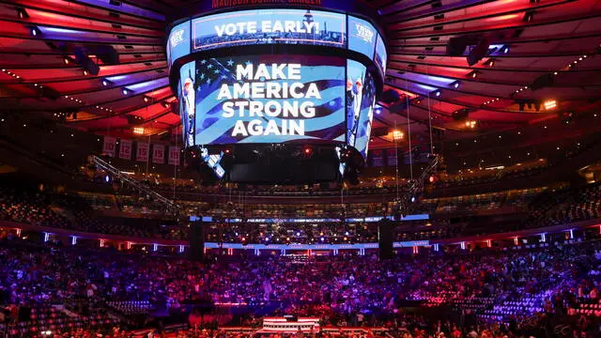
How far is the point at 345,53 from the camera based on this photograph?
56.6 ft

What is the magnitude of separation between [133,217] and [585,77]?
124 feet

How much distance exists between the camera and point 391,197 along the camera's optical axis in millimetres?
51281

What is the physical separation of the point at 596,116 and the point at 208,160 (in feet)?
88.5

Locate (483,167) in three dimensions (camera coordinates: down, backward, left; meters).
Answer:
(-0.13, -46.38, -16.25)

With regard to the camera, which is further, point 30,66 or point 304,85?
point 30,66

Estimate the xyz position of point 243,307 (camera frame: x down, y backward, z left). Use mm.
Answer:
(10049, -37812, 4122)

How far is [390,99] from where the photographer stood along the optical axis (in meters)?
23.2

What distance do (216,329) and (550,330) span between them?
723 inches

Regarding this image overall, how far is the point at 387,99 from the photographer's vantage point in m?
23.2

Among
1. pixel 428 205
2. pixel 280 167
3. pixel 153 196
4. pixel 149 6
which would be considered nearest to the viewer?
pixel 149 6

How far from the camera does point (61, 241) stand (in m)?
40.3

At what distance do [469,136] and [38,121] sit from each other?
105ft

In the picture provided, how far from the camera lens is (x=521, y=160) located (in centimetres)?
4416

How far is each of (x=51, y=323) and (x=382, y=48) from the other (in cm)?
2106

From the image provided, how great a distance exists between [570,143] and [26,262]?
39334 millimetres

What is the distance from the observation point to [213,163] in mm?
20641

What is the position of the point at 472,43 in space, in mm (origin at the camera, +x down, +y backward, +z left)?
(-4360, -18125, -5992)

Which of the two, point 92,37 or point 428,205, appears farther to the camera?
point 428,205

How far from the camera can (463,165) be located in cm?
4709

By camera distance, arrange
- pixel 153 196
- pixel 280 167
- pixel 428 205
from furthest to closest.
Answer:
pixel 428 205 > pixel 153 196 > pixel 280 167

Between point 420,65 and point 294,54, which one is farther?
point 420,65

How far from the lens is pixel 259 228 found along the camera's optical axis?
52719mm
